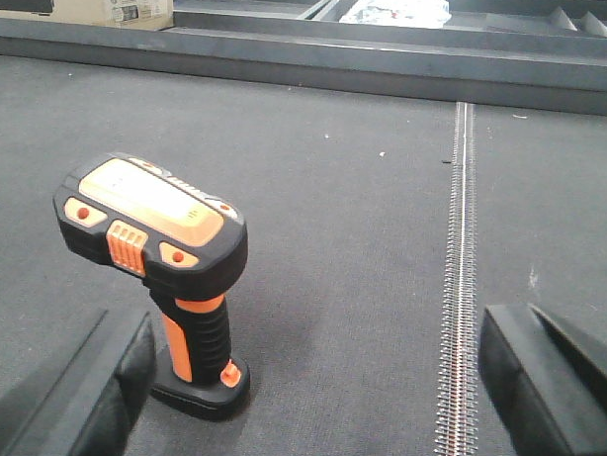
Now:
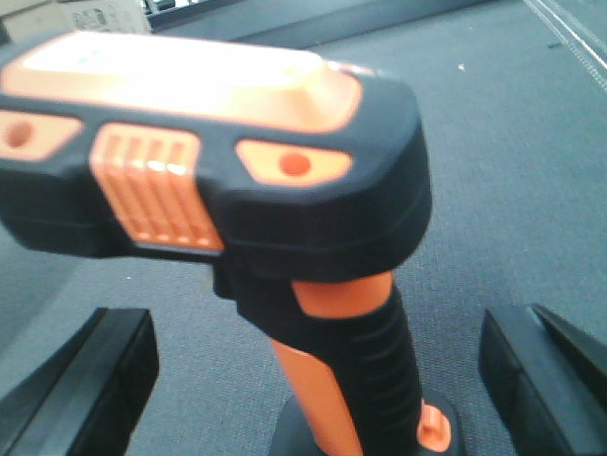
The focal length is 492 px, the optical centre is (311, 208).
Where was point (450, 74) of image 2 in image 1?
[371, 157]
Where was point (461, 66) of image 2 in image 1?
[382, 154]
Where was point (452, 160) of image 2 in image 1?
[336, 226]
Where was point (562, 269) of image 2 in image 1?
[351, 317]
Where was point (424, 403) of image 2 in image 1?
[230, 362]
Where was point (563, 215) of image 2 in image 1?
[372, 286]
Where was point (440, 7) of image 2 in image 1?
[398, 92]
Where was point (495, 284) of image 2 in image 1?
[314, 315]
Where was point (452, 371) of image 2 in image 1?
[265, 355]
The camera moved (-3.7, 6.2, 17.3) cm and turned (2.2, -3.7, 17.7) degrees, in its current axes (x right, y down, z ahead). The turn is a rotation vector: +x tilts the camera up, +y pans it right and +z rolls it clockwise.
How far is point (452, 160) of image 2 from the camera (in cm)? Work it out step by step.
In image 1: (336, 226)
Lens distortion: small
With the camera's turn undone = (336, 226) rotated by (-2.2, 3.7, -17.7) degrees = (375, 231)
Parallax in x = 375 - 452 = -77 px
Pixels from centre = 375 - 311 = 64 px
Depth = (focal length * move right - pixels from centre * move ahead) / parallax = (492 * (-3.7) - 64 * 17.3) / (-77) = (-1820.4 - 1107.2) / (-77) = -2927.6 / (-77) = 38.0 cm
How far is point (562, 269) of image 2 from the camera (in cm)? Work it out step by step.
In image 1: (351, 317)
Lens distortion: small
With the camera's turn undone = (351, 317) rotated by (-2.2, 3.7, -17.7) degrees = (418, 315)
Parallax in x = 418 - 562 = -144 px
Pixels from centre = 418 - 311 = 107 px
Depth = (focal length * move right - pixels from centre * move ahead) / parallax = (492 * (-3.7) - 107 * 17.3) / (-144) = (-1820.4 - 1851.1) / (-144) = -3671.5 / (-144) = 25.5 cm
